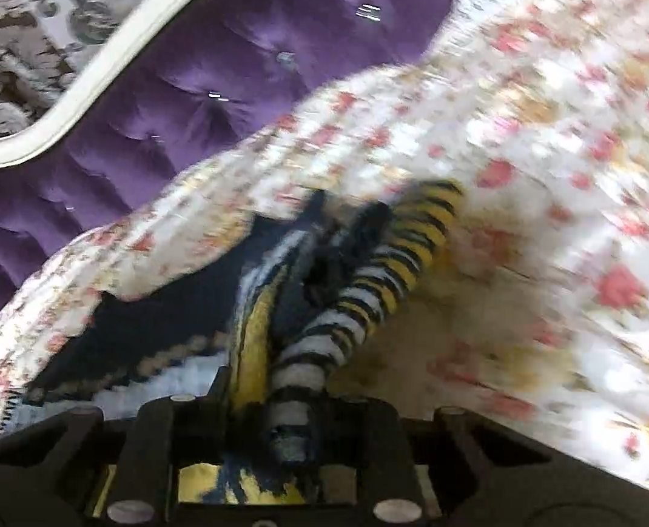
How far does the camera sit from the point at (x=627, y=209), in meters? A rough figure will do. Approximately 0.17 m.
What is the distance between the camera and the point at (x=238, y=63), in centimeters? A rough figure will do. I'd say 41 cm.
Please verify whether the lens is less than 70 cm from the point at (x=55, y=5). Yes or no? yes
